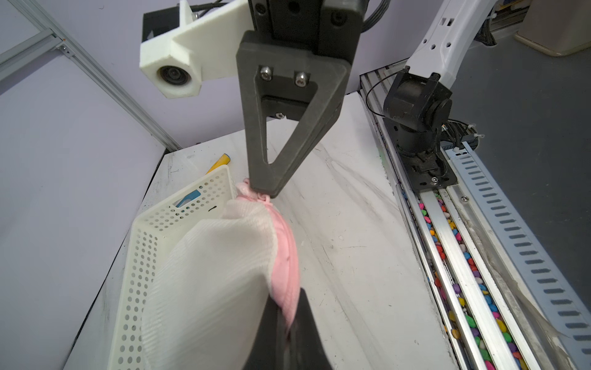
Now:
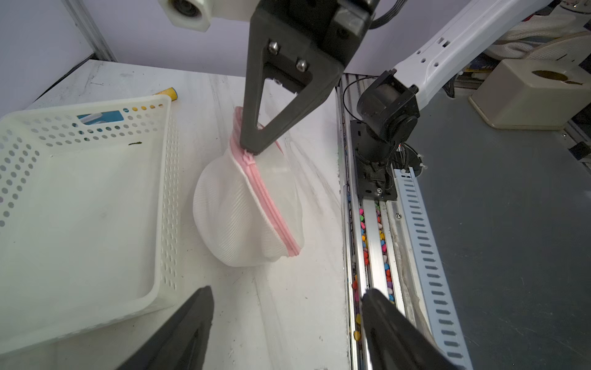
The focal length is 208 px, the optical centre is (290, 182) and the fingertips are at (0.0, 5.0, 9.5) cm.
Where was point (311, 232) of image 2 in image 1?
[376, 240]
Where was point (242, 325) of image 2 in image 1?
[338, 341]
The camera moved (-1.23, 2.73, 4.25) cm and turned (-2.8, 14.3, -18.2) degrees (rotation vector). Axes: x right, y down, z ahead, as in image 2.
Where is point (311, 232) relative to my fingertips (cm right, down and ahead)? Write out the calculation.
Match in image 1: (376, 240)
Lens distortion: small, but non-square pixels can throw off triangulation
Depth by eye ≈ 34.4 cm
Right of the camera ≈ 3.5 cm
Down from the camera ≈ 7.7 cm
From the fingertips = (right, down, depth) - fingertips = (3.5, 7.7, 34.4) - (0.0, 5.0, 9.5) = (3.5, 2.7, 24.9) cm
Between the fingers? no
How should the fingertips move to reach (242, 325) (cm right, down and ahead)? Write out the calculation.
Match in image 1: (338, 341)
Lens distortion: small
Without the rotation = (338, 341) rotated by (2.8, -14.3, 18.2) degrees = (237, 325)
Parallax in x = 237 - 242 = -5 px, too small to triangulate
Depth by eye ≈ 26.6 cm
Right of the camera ≈ -6.2 cm
Down from the camera ≈ 17.2 cm
From the fingertips = (right, down, depth) - fingertips = (-6.2, 17.2, 26.6) - (0.0, 5.0, 9.5) = (-6.2, 12.2, 17.1) cm
Between the fingers? no
